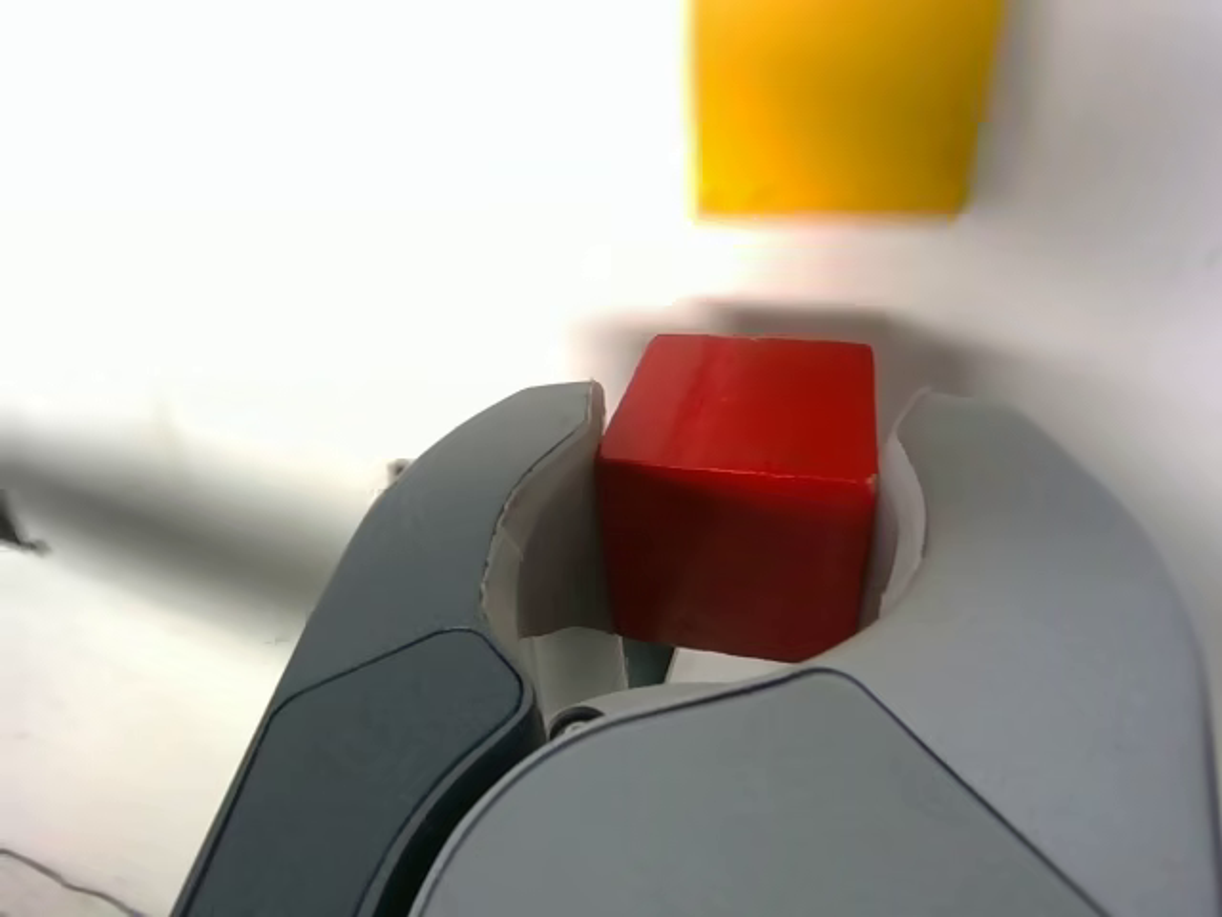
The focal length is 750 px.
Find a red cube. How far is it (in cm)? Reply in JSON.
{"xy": [736, 554], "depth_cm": 10.9}
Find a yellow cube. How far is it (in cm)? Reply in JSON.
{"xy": [841, 107], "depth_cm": 10.2}
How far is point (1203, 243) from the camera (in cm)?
13.5
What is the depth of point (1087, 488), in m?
0.08
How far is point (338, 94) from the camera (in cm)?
16.1
